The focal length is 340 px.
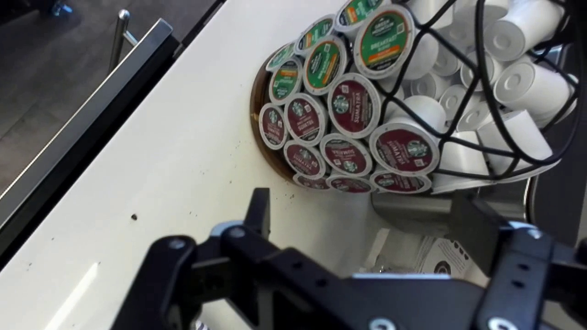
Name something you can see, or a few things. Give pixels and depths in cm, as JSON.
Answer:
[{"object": "maroon-lidded k-cup", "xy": [404, 148], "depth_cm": 23.7}]

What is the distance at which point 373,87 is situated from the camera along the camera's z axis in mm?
238

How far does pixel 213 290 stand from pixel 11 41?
1.265m

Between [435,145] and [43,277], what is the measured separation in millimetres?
341

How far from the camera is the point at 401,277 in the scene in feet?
0.317

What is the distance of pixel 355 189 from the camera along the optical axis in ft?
1.115

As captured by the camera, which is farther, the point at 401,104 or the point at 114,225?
the point at 114,225

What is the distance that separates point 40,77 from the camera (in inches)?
40.32

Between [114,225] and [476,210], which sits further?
[114,225]

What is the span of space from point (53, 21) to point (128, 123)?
39.75 inches

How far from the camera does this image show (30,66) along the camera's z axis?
3.321 feet

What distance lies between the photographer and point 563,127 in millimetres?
284

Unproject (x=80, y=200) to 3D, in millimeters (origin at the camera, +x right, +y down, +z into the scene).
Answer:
(-200, 32, 312)

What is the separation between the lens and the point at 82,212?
12.31 inches

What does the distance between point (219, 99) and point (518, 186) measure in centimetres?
32.5

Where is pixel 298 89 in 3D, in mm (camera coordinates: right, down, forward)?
(2, -71, 314)

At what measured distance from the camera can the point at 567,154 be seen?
36.0cm

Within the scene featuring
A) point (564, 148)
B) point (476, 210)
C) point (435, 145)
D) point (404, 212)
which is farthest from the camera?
point (404, 212)
